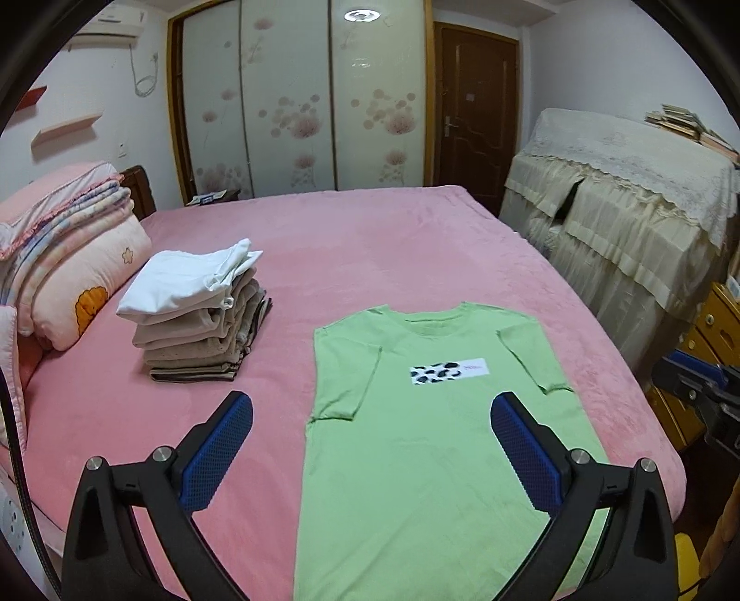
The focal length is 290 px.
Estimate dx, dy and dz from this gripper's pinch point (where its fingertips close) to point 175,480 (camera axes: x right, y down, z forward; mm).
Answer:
(-53, 12, -75)

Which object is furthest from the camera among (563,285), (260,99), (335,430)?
(260,99)

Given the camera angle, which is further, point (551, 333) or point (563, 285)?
point (563, 285)

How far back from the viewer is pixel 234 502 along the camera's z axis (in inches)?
11.36

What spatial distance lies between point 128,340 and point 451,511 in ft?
2.582

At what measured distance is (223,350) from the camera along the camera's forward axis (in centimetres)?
45.1

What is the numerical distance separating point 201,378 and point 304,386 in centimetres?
21.1

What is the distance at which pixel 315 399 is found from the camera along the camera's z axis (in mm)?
423

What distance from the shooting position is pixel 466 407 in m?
0.409

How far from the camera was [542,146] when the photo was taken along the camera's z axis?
136.4 centimetres

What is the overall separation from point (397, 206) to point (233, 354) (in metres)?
0.991

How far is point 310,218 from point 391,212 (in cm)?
34.5

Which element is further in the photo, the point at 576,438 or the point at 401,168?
the point at 401,168

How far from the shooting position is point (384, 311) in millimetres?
588

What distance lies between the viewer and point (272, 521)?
274 millimetres

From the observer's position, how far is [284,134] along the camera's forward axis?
1.801m

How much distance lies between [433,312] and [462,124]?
260.9cm

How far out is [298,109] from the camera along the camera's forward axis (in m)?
1.679

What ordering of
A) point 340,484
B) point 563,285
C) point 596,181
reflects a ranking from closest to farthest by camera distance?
point 340,484
point 563,285
point 596,181

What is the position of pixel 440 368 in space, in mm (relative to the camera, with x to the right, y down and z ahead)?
(124, 95, 473)

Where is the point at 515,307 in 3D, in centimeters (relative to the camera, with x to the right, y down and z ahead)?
(33.9, -1.3, 59.6)

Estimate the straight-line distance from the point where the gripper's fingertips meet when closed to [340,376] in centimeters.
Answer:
34.6

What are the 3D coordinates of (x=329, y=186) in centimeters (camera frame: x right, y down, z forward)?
(-31.3, -101.2, 208.3)

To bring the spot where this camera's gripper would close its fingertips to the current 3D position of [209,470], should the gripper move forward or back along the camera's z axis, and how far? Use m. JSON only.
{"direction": "back", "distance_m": 0.062}

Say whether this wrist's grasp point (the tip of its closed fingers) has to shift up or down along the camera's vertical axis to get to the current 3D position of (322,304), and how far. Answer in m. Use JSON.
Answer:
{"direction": "up", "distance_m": 0.054}

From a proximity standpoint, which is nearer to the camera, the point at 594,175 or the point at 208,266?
the point at 208,266

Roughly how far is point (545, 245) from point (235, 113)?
2380 millimetres
